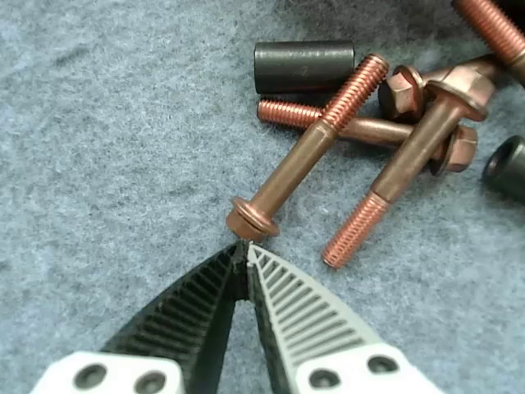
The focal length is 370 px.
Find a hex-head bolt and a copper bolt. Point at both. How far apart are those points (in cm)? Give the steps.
Hex-head bolt: pixel (463, 93), depth ≈ 11.0 cm
Copper bolt: pixel (248, 219), depth ≈ 12.4 cm
Difference across the image ≈ 7.4 cm
Depth difference = 12.4 − 11.0 = 1.4 cm
Distance = √(difference across the image² + depth difference²) = √(7.4² + 1.4²) = 7.5 cm
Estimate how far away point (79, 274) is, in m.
0.14
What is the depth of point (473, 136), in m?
0.12
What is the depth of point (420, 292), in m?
0.13
